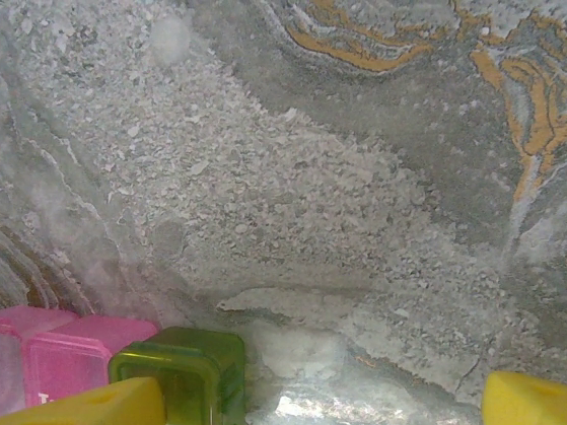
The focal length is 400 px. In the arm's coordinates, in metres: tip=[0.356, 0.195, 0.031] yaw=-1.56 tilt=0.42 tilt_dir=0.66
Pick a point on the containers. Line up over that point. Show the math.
Containers: at (181, 380)
Where the gripper would land: (338, 366)
Error right in the image ~ -0.034 m
Error up in the image ~ 0.002 m
Image right, in the arm's axes = (cos(yaw), sin(yaw)) = (cos(-1.56), sin(-1.56)) = (0.011, -1.000)
Image up, in the arm's axes = (-sin(yaw), cos(yaw)) = (1.000, 0.011)
Move = error right * image right + error up * image up = -0.034 * (0.011, -1.000) + 0.002 * (1.000, 0.011) = (0.002, 0.034) m
Goal = tip + move = (0.356, 0.195) + (0.002, 0.034) = (0.358, 0.229) m
Distance to move = sqrt(0.002**2 + 0.034**2) = 0.034 m
Lined up to begin with (within 0.02 m)? 0.034 >= 0.02, so no
